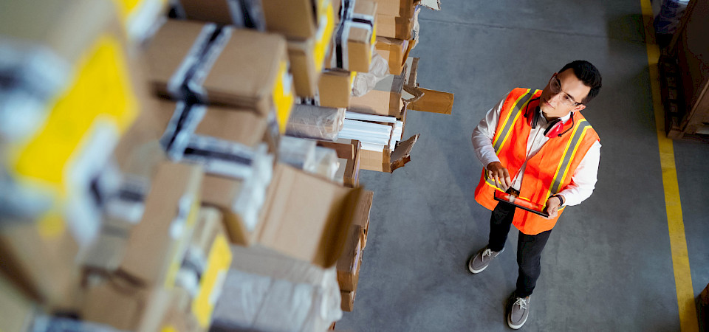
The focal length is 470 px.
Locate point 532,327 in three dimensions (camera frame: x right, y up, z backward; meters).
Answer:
(1.34, -1.22, -3.55)

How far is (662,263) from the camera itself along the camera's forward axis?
387 centimetres

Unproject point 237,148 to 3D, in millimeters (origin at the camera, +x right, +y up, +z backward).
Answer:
(-316, 47, -1275)

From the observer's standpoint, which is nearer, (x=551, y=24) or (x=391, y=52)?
(x=391, y=52)

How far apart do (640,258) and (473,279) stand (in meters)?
1.41

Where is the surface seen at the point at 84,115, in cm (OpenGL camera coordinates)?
(-45, 8, -79)

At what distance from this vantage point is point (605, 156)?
178 inches

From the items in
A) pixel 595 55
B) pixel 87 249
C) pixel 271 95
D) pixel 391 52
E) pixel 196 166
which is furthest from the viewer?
pixel 595 55

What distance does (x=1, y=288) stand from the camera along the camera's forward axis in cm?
82

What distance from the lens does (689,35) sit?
4.62 m

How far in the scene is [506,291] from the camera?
372cm

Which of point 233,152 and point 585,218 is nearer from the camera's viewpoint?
point 233,152

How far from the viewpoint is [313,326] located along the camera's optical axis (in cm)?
167

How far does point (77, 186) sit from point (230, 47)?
681mm

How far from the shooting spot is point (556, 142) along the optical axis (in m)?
2.57

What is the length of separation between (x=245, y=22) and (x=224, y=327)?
3.46ft

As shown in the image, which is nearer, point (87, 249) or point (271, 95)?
point (87, 249)

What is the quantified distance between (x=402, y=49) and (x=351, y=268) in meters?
1.61

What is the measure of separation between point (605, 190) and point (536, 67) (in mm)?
1641

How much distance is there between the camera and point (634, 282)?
3.76 m

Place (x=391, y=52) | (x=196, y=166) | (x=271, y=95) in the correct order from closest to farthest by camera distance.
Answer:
(x=196, y=166)
(x=271, y=95)
(x=391, y=52)

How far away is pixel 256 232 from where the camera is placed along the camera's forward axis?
1.51 m

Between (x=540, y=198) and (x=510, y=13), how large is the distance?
380 centimetres
